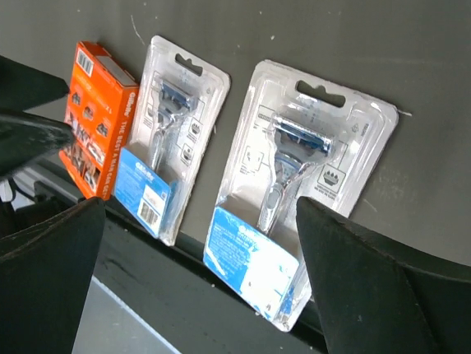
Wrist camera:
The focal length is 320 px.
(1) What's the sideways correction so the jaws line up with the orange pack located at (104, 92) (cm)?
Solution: Left by 10.6 centimetres
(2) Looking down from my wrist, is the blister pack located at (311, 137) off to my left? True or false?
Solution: False
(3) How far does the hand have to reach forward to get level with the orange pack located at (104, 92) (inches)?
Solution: 7.7 inches
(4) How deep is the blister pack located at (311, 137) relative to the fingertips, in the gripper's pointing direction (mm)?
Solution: 70 millimetres
